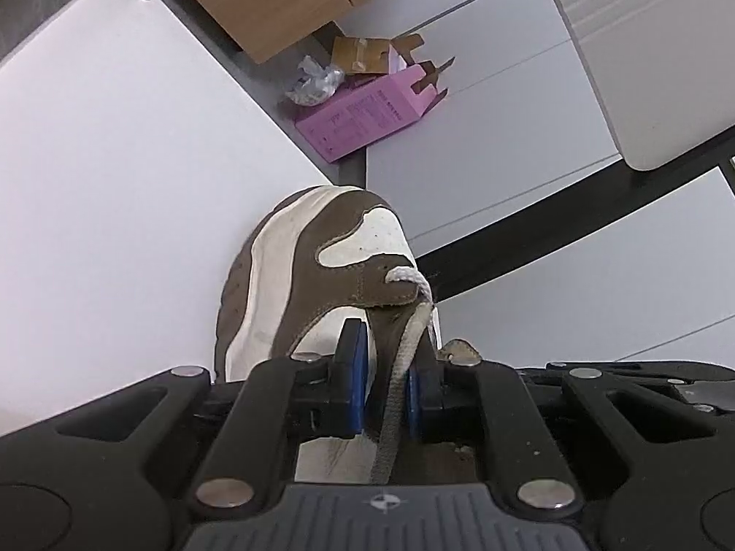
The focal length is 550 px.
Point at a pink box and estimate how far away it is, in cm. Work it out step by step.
Pixel: (356, 117)
Opposite edges: (307, 140), (434, 79)
Size in the image = √((434 − 307)² + (140 − 79)²) = 141 px
Physical size ≈ 31.3 cm
Depth = focal length × physical size / size in the image = 550 × 31.3 / 141 = 122.1 cm
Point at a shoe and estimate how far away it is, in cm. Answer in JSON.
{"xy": [328, 258], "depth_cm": 20.6}
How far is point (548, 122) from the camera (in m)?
0.99
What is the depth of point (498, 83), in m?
1.14
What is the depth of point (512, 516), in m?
0.06
